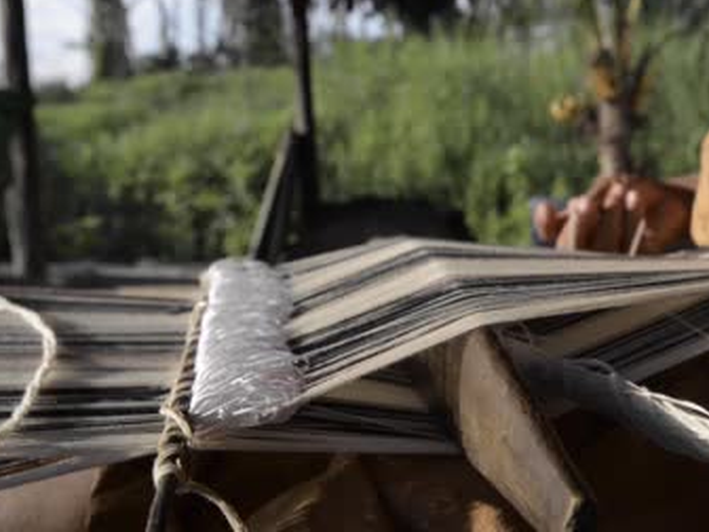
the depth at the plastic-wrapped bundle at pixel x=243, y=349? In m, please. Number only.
1.171
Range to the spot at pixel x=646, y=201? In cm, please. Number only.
149.7
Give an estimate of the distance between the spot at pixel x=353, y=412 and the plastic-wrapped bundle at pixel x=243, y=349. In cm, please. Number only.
10.3
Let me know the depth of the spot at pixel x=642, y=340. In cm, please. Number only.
119.5
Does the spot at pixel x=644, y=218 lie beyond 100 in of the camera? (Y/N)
N
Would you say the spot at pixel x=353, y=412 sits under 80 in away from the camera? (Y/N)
Y
